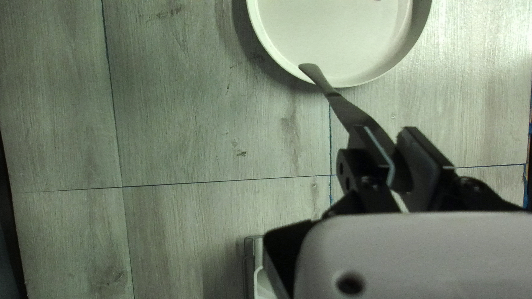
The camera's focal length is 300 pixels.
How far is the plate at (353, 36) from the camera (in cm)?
41.4
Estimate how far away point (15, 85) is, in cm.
41.1
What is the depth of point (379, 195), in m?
0.11
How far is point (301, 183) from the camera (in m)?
0.45
